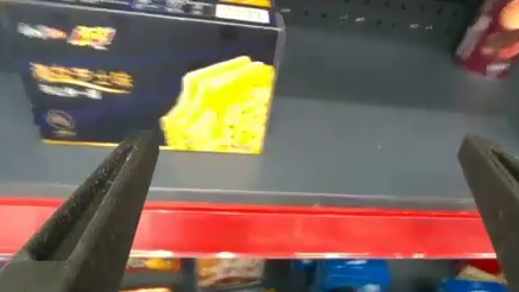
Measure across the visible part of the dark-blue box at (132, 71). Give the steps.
Physical size ≈ 16.0 cm
Endpoints: (14, 56), (272, 90)
Apparent size = √((272 - 14)² + (90 - 56)²) = 260 px
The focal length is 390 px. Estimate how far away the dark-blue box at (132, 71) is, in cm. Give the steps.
Distance from the camera = focal length × physical size / apparent size = 390 × 16.0 / 260 = 24.0 cm
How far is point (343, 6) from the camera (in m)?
0.483
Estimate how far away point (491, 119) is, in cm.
40.5
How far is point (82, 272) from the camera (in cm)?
7.7
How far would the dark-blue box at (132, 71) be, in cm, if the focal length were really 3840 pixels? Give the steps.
Distance from the camera = focal length × physical size / apparent size = 3840 × 16.0 / 260 = 236.3 cm
